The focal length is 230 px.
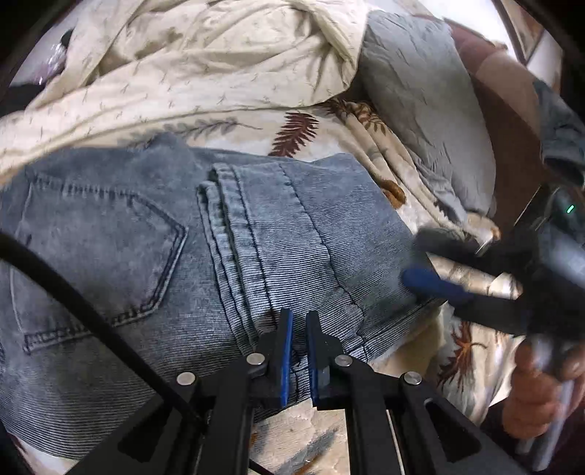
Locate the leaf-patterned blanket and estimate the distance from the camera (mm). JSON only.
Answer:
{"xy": [303, 128], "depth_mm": 315}

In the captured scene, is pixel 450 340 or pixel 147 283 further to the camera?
pixel 450 340

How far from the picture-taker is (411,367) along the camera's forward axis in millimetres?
159

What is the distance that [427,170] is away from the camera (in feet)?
1.19

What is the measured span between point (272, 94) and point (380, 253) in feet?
1.06

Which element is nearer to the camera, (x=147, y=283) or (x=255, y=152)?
(x=147, y=283)

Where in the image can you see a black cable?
[73, 307]

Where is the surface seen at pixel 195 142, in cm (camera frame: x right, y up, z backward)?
(-11.4, 13.0, -21.3)

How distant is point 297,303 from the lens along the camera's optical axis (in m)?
0.14

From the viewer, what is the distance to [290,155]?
0.26 meters

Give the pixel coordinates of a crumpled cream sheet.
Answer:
(182,65)

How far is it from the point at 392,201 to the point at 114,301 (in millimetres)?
312

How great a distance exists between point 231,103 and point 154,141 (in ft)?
0.53

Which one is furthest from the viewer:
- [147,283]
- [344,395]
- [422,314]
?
[422,314]

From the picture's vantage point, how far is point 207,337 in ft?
0.36

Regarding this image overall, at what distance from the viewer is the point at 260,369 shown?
0.241ft

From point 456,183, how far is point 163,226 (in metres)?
0.50

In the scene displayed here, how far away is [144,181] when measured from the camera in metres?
0.14

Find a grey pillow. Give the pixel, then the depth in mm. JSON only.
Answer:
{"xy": [420, 102], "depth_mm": 340}

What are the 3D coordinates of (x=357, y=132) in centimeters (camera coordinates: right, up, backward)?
(11.5, 23.3, -36.6)

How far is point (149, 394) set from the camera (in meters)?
0.08
